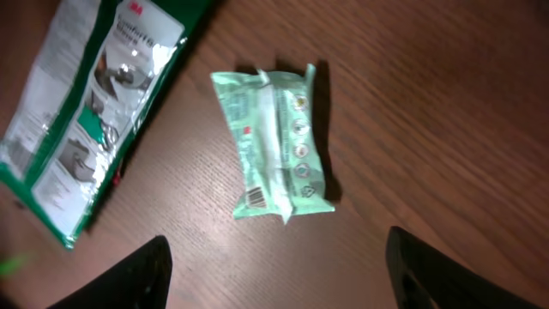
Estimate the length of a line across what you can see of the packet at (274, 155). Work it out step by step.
Physical span ≈ 12.0 cm
Edge pixels: (263, 71), (283, 221)
Span in pixels = √((283 − 263)² + (221 − 71)²) = 151 px
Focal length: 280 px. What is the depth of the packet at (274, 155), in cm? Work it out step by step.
Distance from the camera = focal length × physical span ÷ span in pixels = 280 × 12.0 ÷ 151 = 22.3 cm
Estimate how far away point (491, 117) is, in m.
0.21
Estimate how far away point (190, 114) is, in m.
0.26
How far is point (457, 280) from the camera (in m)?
0.06
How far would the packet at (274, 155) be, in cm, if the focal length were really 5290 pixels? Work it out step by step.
Distance from the camera = focal length × physical span ÷ span in pixels = 5290 × 12.0 ÷ 151 = 420.4 cm
